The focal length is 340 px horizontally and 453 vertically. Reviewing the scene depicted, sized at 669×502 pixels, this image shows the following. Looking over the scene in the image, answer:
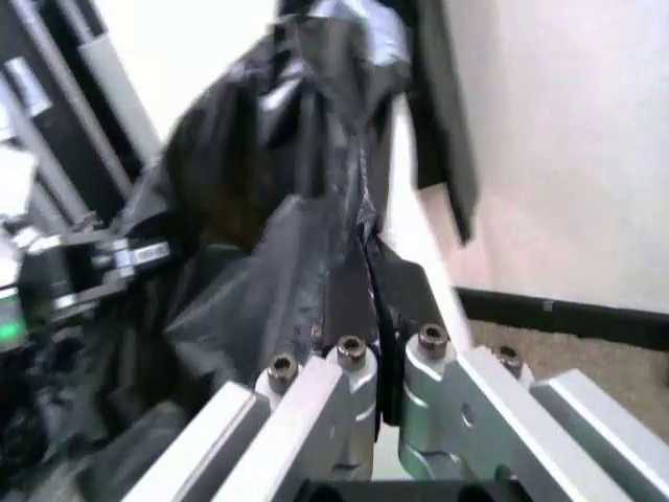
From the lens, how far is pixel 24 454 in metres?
0.67

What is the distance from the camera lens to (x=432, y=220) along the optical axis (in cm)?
54.7

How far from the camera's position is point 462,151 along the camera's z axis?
16.00 inches

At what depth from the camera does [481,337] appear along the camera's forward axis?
0.57 meters
